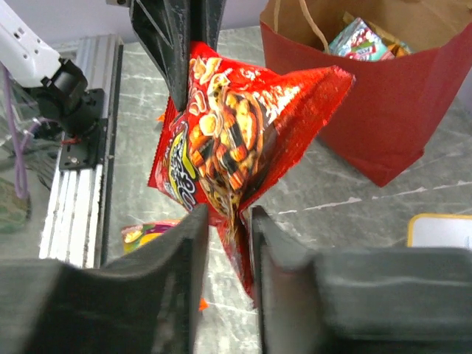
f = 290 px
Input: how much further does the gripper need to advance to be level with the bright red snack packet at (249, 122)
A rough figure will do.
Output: Close to 1 cm.
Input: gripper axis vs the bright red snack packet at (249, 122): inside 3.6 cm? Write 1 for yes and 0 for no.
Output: 0
